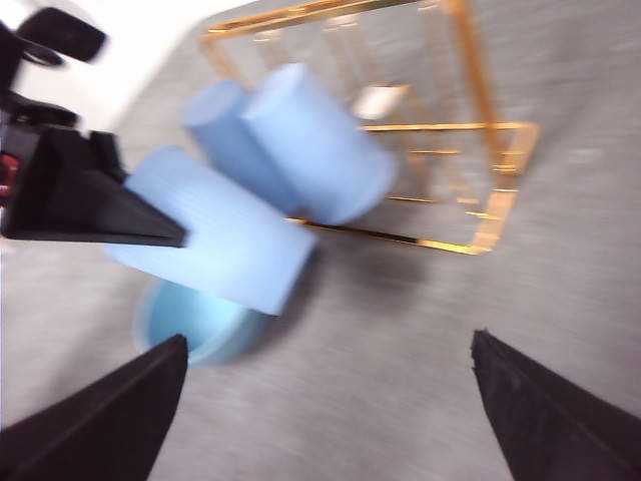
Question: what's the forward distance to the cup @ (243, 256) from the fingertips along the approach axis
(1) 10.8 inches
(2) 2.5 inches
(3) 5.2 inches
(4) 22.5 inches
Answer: 3

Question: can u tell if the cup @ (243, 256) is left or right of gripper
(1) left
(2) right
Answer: 1

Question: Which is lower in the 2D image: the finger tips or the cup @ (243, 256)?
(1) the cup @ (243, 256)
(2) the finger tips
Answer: 2

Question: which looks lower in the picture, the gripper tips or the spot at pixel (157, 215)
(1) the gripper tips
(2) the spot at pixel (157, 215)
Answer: 1

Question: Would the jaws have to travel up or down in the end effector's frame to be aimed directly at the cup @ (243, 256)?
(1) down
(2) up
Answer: 1

